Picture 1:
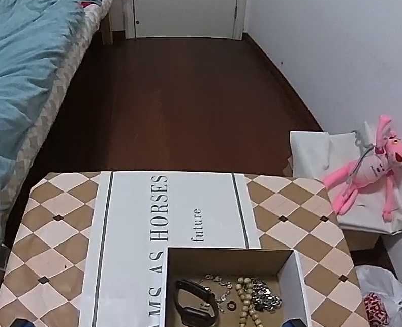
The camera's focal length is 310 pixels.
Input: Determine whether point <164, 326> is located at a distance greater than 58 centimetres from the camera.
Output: nope
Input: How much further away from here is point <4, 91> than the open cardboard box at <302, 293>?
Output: about 21.8 centimetres
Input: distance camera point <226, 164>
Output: about 130.8 centimetres
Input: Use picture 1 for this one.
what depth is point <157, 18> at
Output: about 227.7 centimetres
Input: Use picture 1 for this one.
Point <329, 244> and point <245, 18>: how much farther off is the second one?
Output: about 186.4 centimetres
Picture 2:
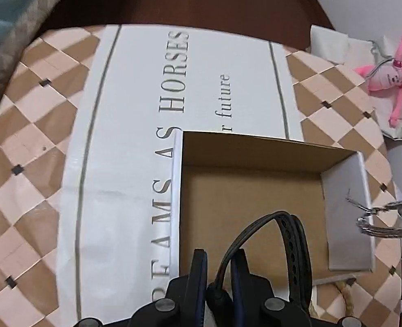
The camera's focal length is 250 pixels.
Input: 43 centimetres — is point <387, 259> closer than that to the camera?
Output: yep
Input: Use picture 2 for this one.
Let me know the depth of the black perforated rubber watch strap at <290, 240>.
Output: about 11.0 centimetres
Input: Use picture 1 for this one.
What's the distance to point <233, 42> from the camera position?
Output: about 244.7 centimetres
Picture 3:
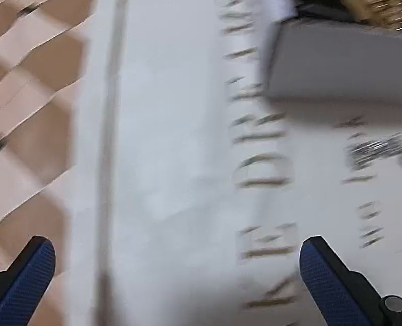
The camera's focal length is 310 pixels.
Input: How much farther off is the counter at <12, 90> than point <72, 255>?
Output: about 3.2 centimetres
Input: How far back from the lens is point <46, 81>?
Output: about 18.6 centimetres
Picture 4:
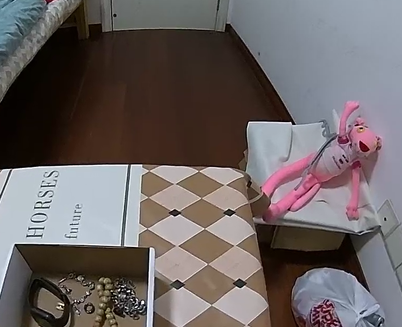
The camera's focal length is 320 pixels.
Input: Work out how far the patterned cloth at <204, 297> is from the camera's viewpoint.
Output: about 38.2 centimetres
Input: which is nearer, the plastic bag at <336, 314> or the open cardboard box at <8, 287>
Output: the open cardboard box
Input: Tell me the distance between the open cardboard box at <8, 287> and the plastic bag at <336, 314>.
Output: about 66.6 centimetres
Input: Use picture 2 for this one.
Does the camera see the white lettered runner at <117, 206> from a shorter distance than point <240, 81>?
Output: yep
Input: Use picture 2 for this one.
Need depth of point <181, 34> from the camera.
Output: about 32.6 centimetres
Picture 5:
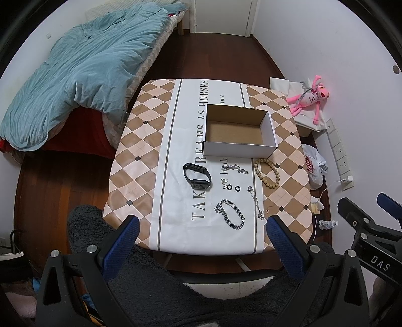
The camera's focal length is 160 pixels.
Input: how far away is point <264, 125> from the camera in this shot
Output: about 40.4 centimetres
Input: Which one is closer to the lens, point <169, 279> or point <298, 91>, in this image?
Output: point <169, 279>
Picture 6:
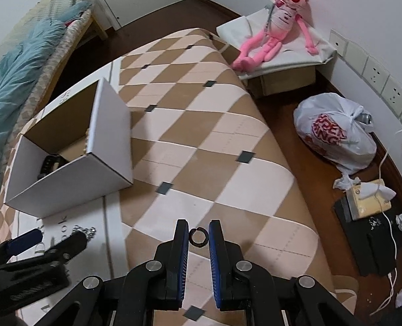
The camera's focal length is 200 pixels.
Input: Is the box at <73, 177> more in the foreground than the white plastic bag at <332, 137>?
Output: yep
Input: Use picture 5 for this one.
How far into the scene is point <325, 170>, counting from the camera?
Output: about 70.1 centimetres
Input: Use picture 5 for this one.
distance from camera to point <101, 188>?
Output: about 79.4 centimetres
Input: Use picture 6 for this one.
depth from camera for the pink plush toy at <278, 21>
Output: about 58.0 centimetres
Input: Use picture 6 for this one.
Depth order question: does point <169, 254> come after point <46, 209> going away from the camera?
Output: nope
